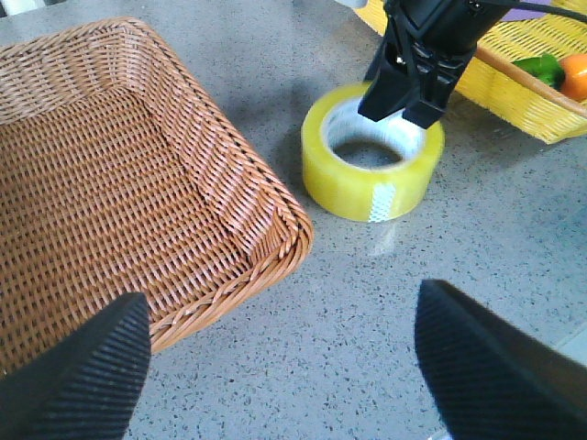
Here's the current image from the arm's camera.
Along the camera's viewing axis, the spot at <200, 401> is 28 centimetres out.
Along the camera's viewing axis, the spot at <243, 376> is 29 centimetres out.
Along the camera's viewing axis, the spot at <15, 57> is 41 centimetres out.
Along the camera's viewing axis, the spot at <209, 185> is 36 centimetres out.
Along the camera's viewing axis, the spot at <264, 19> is 57 centimetres out.
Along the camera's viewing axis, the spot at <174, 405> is 28 centimetres out.
